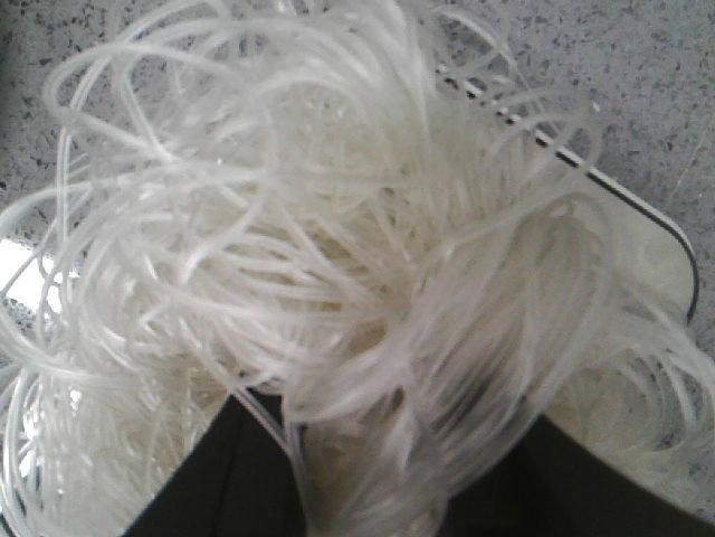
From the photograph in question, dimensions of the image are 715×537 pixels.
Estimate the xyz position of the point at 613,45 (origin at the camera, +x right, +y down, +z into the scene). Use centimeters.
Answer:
(9.1, -7.3, 19.4)

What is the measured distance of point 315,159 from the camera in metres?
0.108

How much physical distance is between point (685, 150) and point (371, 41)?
15.5 centimetres

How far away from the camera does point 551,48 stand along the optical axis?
0.190 metres

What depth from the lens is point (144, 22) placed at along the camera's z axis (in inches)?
6.83

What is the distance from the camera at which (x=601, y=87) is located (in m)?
0.193

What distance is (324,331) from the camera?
9.6 centimetres

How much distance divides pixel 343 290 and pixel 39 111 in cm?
13.0

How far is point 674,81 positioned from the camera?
0.648 feet

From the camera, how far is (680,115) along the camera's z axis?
0.652ft

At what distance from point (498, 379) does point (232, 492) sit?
42 mm

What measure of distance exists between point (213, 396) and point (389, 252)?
48mm

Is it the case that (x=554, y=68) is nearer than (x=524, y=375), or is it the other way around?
(x=524, y=375)

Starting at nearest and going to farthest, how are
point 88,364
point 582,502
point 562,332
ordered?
point 582,502 → point 562,332 → point 88,364

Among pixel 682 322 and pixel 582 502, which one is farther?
pixel 682 322

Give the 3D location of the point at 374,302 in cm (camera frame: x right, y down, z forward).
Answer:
(0.4, 0.8, 9.7)

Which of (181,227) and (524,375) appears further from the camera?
(181,227)

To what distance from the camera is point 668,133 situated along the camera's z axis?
0.650 feet

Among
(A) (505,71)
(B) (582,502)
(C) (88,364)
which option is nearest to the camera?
(B) (582,502)

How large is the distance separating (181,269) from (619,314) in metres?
0.153

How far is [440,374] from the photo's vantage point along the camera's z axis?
3.43 inches

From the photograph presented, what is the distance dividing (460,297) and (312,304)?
0.028 meters

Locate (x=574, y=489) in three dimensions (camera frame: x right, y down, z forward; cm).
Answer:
(2.7, 2.9, 6.8)
